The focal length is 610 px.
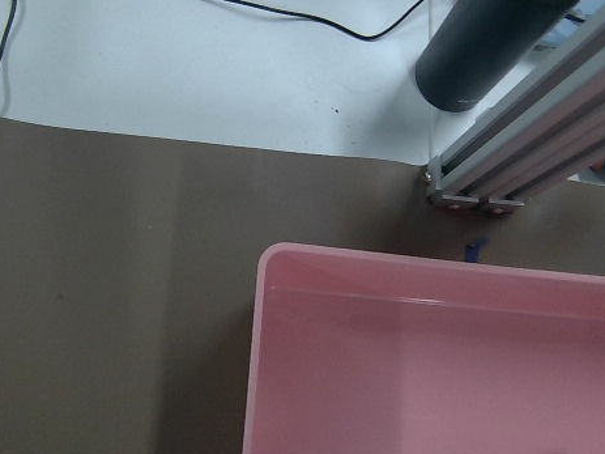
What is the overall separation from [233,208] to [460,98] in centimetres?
26.0

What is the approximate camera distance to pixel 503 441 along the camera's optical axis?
1.368ft

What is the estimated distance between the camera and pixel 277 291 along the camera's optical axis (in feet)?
1.371

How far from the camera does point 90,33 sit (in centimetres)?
56.4

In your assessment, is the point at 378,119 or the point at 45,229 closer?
the point at 45,229

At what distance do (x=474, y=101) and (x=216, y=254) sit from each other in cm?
30.3

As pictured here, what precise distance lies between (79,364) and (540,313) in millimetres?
321

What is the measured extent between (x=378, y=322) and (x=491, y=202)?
0.382 feet

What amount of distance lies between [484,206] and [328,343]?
0.149 m

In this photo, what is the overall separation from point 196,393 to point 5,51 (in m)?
0.368

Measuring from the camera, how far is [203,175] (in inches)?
17.02

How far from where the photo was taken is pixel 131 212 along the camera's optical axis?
0.419 metres

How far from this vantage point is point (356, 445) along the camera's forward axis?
0.402 meters

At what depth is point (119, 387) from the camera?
39.2cm

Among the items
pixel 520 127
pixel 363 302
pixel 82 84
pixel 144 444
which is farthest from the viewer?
pixel 82 84

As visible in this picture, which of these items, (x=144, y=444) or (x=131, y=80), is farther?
(x=131, y=80)

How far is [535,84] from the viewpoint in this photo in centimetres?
31.0

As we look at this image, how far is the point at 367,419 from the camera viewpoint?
1.337 feet

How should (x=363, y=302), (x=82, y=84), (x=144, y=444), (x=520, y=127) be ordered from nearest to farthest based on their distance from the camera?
(x=520, y=127), (x=144, y=444), (x=363, y=302), (x=82, y=84)

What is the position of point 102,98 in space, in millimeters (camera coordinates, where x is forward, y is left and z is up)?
(550, 182, 117)

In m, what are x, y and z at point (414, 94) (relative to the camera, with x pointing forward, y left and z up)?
(0.594, -0.109, 0.129)

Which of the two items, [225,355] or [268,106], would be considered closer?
[225,355]

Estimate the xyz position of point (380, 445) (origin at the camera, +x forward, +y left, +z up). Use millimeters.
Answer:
(405, -52, -145)
